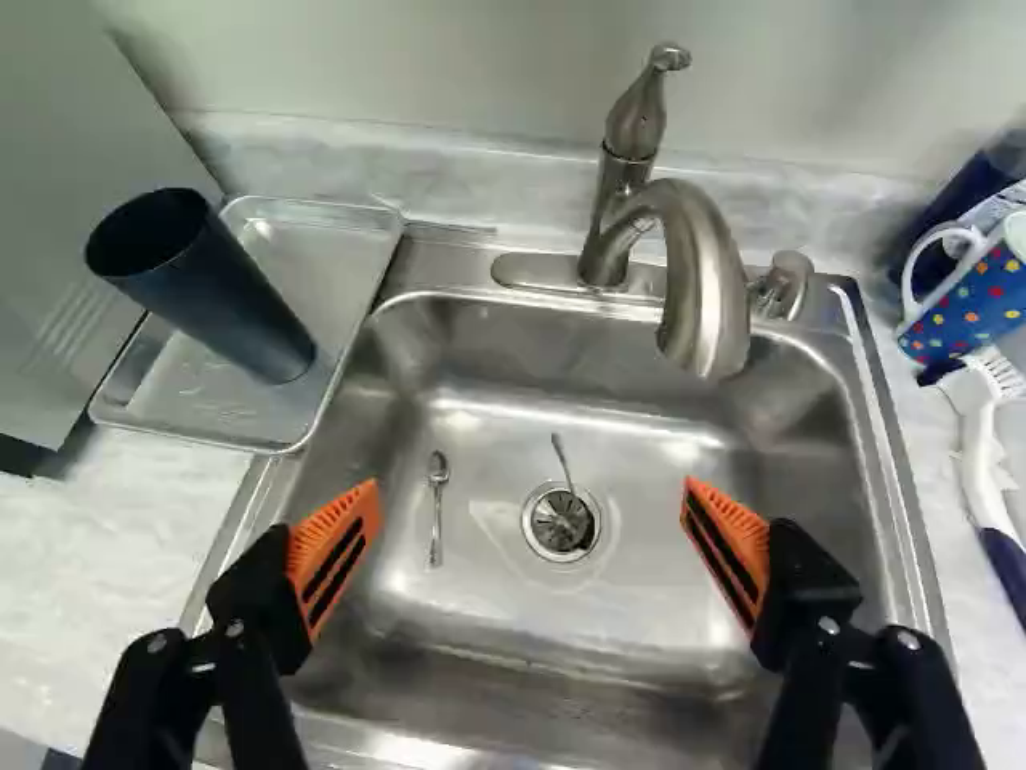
<question>If the cup and the curved faucet traded places in a tray, with the curved faucet moving to where the cup is, which way in the image would the curved faucet move, right or left?
A) left B) right</question>
<answer>A</answer>
<question>If you kept only the pixel columns with index above width / 2, would the shallow metal tray at <274, 421> still be visible?
A) yes B) no</question>
<answer>B</answer>
<question>In image terms, which way, right or left, should the gripper shift to go from the curved faucet over to the cup?
A) right B) left</question>
<answer>B</answer>
